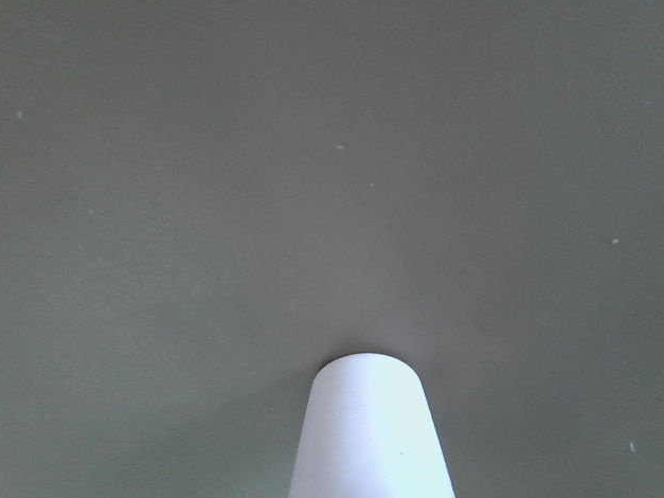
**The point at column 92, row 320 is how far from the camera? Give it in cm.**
23.7 cm

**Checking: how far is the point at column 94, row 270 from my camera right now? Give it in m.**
0.218 m

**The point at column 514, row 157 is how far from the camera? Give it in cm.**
18.1 cm

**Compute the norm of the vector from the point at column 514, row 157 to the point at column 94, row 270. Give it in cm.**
18.1 cm

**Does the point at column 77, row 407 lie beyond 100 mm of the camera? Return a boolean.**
True

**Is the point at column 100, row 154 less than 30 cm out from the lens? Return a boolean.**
True

